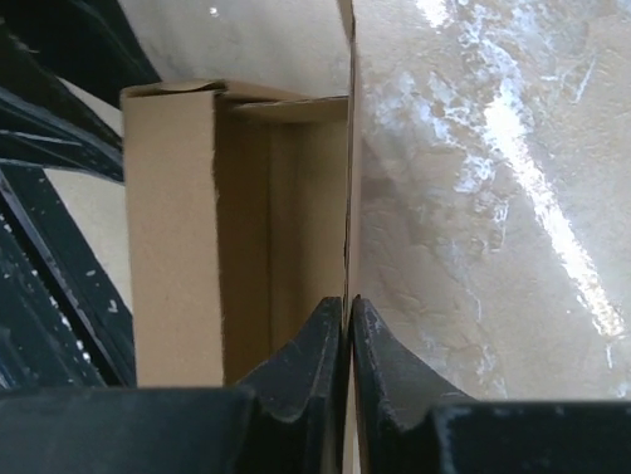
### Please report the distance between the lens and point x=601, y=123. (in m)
It's about 0.223 meters away.

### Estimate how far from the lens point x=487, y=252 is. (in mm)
Maybe 246 millimeters.

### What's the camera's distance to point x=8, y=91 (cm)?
Somewhere near 15.1 centimeters.

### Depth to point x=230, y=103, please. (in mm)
It's about 179 millimeters away.

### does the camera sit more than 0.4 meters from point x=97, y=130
no

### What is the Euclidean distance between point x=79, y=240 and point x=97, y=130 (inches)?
Approximately 6.1 inches.

